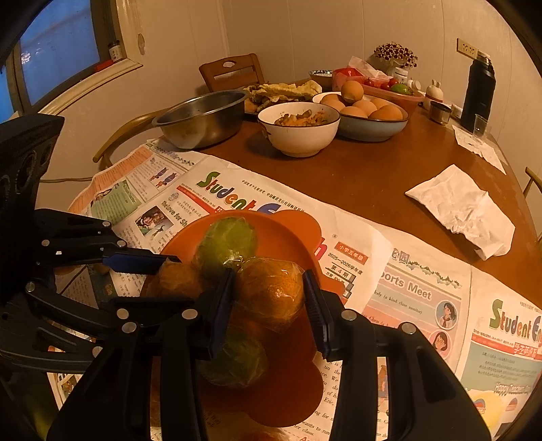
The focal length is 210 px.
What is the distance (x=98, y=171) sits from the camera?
2.359ft

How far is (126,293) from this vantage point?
0.160 metres

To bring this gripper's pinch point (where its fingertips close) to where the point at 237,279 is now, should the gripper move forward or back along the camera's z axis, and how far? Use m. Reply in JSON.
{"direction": "back", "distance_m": 0.020}

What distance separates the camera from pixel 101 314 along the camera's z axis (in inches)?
2.89

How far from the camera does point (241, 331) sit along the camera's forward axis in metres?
0.103

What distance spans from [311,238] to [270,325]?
0.246ft

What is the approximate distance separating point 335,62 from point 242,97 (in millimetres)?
851

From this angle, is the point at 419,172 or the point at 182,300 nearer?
the point at 182,300

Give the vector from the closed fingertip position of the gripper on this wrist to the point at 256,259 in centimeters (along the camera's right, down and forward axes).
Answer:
(-0.8, -1.7, -1.7)

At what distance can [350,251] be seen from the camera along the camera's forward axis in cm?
16.0

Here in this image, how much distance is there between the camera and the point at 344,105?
305mm

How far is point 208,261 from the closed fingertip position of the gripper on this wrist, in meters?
0.045

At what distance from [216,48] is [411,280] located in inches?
56.73

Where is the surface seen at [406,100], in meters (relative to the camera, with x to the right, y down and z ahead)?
(0.292, -0.262, 0.310)

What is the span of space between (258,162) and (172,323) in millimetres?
248

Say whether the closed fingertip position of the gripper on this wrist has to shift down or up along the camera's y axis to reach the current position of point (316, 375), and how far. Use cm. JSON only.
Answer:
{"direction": "down", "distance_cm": 4.6}

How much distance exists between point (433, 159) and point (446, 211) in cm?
13.8

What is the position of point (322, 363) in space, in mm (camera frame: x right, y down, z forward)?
(36, 93, 112)

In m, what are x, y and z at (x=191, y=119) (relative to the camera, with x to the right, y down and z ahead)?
(-0.114, -0.155, 0.265)

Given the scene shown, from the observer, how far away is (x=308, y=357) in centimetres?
9.7

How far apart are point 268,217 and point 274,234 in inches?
0.59

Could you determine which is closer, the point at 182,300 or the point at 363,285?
the point at 182,300

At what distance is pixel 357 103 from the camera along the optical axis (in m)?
0.301

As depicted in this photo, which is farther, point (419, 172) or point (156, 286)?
point (419, 172)

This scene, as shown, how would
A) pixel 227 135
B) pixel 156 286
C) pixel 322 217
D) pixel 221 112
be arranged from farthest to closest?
pixel 227 135 → pixel 221 112 → pixel 322 217 → pixel 156 286

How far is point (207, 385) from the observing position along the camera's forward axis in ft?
0.295

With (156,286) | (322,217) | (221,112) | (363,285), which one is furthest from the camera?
(221,112)
